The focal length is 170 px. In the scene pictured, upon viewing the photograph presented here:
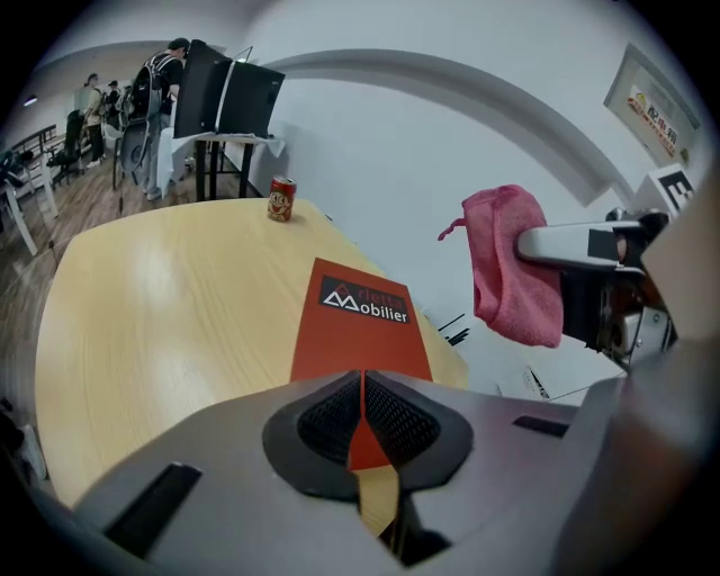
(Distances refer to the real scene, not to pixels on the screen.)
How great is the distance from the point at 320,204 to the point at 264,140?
663 mm

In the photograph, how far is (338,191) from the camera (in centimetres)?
104.0

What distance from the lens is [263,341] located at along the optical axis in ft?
0.559

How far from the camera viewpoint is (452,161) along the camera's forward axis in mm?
613

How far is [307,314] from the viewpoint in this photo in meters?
0.183

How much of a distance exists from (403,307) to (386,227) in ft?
2.496

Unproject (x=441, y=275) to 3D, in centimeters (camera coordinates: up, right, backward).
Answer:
(5.6, 41.2, -81.7)

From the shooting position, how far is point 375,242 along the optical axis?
997 millimetres

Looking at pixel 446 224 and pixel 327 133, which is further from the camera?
pixel 327 133

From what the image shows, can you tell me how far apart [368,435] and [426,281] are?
84.1 centimetres

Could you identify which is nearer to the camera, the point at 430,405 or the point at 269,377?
the point at 430,405

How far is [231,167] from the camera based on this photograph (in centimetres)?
193.4

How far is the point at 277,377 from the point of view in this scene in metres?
0.152

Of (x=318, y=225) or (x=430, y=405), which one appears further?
(x=318, y=225)

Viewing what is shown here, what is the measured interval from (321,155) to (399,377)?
1.391m

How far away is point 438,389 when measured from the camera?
7.8 cm

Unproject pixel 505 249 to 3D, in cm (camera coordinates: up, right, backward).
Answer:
(2.8, 11.1, -10.5)

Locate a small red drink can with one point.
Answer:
[279,199]
